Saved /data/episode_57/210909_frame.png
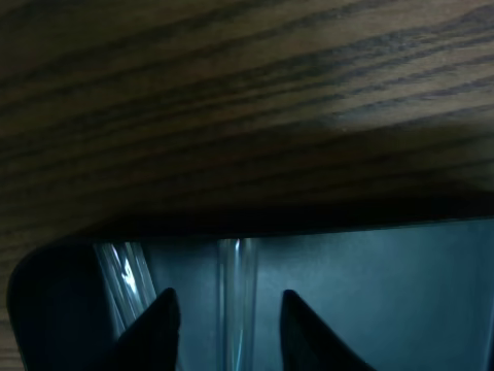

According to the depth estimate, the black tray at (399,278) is 0.142m from the camera.
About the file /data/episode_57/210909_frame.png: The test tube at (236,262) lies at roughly 0.137m from the camera.
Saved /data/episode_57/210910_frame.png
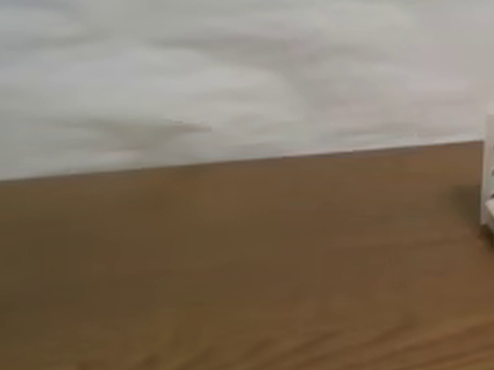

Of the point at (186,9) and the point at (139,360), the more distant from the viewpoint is the point at (186,9).
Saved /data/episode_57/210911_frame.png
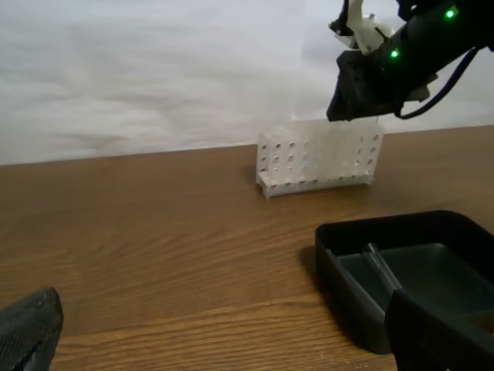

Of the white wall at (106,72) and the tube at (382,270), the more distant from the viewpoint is the white wall.
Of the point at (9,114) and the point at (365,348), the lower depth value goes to the point at (365,348).
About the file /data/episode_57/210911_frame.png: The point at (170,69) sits 0.554m from the camera.
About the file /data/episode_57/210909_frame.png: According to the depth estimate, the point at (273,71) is 0.120m from the camera.
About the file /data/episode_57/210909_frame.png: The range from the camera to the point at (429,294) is 0.144m.
